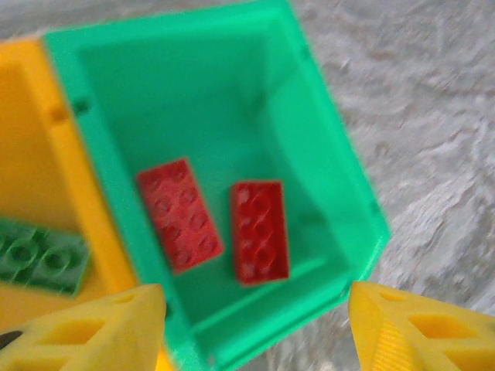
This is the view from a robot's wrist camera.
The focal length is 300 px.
Which side of the image, right or left, is nearer to the green bin at <340, 178>?

right

If the arm jogs its gripper a bit to the right in the camera image, does that move it toward or away from the green brick at <42, 255>?

away from

Which edge of the image, left or right, is the gripper closer to than the green brick at <42, 255> is?

right

